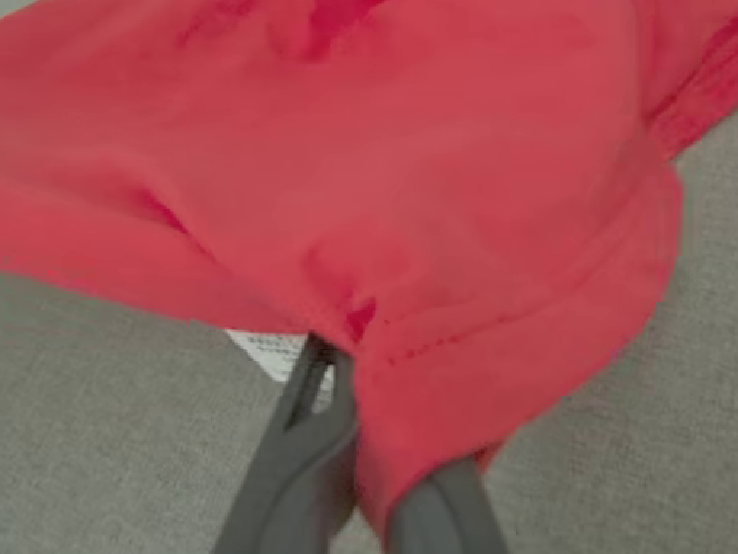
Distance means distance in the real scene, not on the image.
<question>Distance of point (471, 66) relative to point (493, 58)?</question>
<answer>Around 0.8cm.</answer>
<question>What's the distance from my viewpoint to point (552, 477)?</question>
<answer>Approximately 21.9cm.</answer>
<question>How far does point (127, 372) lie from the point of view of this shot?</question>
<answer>Depth: 27.5cm.</answer>
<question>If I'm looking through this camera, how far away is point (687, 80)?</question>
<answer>25.5cm or so.</answer>
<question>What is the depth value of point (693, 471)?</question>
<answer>Its depth is about 20.9cm.</answer>
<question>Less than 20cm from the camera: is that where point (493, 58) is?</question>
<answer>No</answer>
